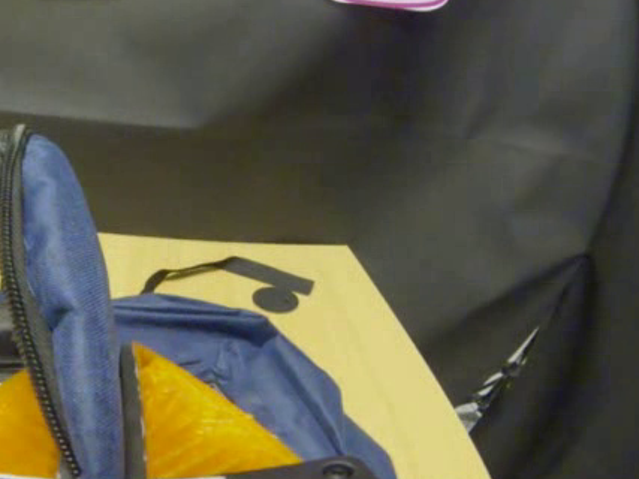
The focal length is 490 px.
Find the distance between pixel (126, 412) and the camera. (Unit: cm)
~10.5cm
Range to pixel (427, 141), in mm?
~616mm
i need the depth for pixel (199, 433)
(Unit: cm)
~10.2cm
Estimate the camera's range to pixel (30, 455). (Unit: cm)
~7.9cm
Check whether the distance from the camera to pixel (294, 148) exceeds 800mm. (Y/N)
N
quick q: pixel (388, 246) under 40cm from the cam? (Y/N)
N
